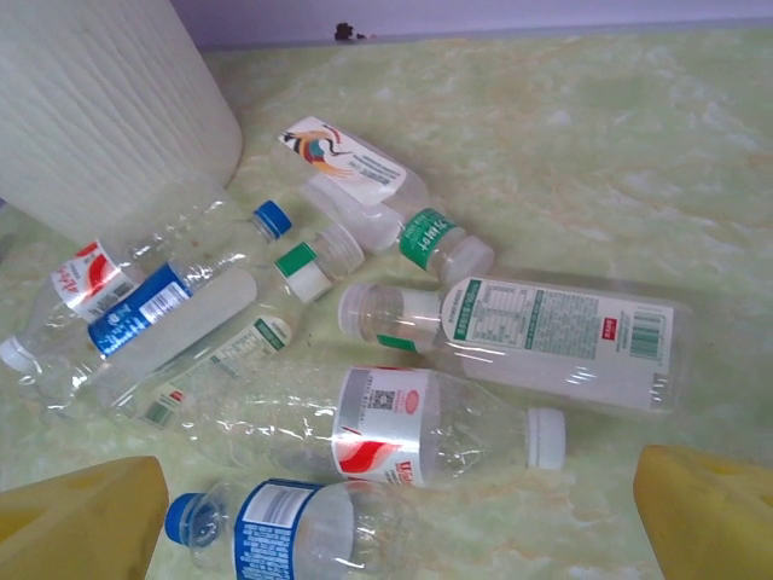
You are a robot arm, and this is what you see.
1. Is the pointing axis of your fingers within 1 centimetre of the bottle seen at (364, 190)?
no
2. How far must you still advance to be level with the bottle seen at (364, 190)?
around 27.5 centimetres
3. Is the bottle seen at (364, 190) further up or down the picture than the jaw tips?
up
